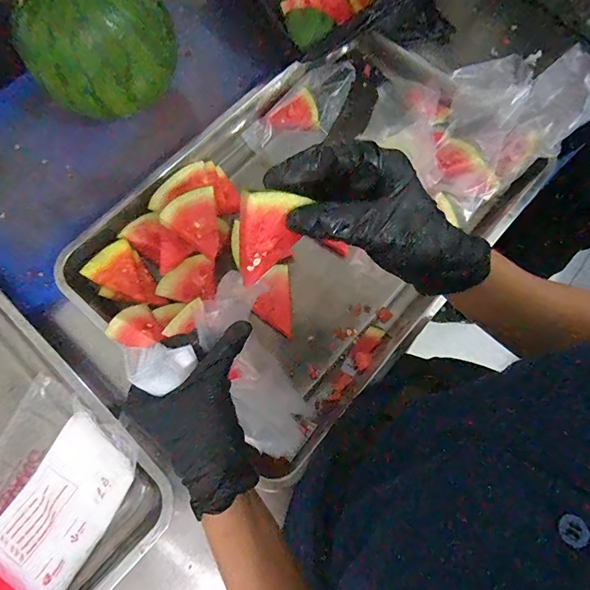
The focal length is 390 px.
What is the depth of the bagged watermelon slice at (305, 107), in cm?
58.1
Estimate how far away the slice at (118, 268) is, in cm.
49.0
